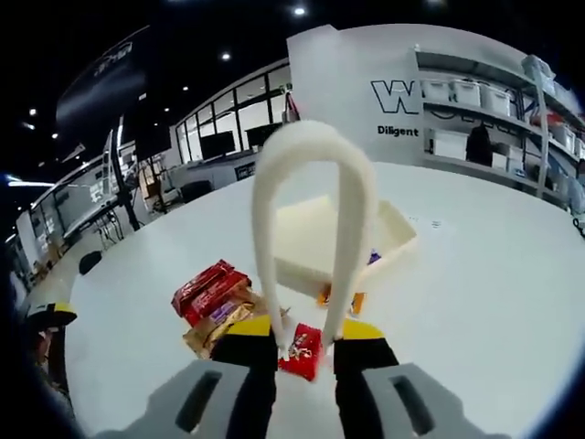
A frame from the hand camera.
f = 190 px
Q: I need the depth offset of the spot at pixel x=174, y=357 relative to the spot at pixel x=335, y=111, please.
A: around -2.52m
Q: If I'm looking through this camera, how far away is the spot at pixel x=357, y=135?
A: around 2.75m
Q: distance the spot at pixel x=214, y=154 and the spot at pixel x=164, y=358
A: around 3.00m
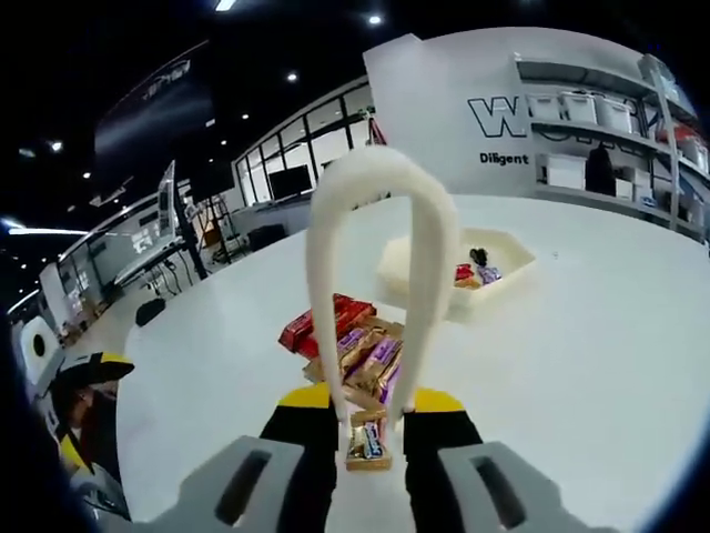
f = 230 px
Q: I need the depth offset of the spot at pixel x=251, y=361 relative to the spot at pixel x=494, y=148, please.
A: around -1.56m
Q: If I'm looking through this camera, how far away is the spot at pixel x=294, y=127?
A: around 3.76m
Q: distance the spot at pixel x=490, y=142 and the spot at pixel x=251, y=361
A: around 2.49m
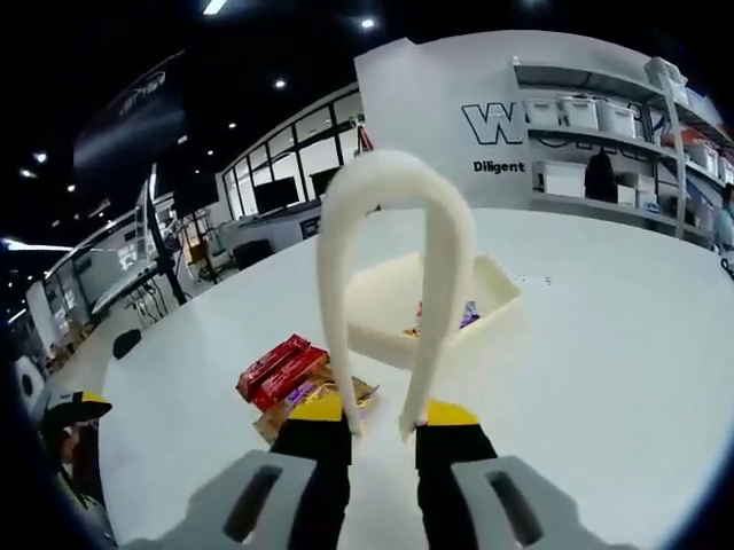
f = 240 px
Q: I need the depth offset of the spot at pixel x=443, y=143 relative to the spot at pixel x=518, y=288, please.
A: around 1.82m
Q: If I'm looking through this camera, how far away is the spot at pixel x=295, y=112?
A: around 3.13m
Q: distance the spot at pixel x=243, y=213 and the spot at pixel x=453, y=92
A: around 5.16m
